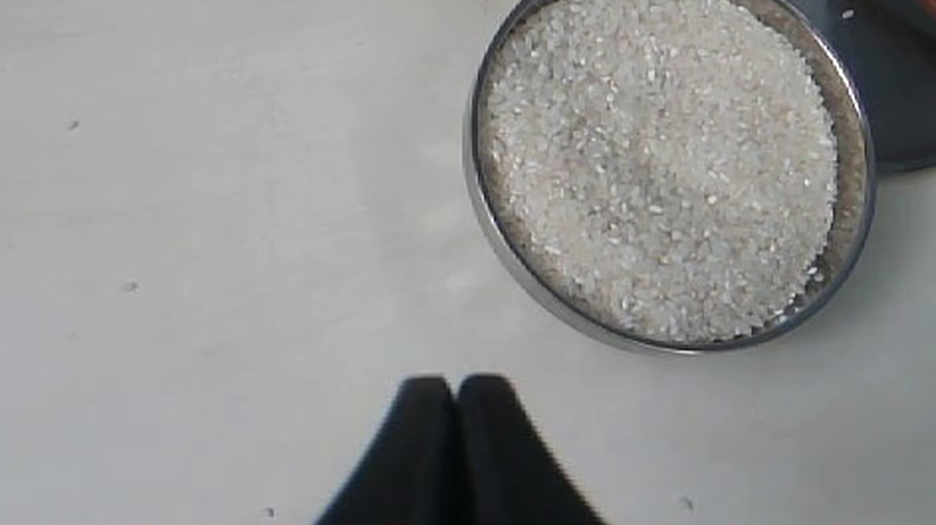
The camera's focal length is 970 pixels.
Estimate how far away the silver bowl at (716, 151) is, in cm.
33.1
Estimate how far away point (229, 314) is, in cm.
33.9
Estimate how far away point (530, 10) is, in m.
0.33
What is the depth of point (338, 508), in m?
0.09
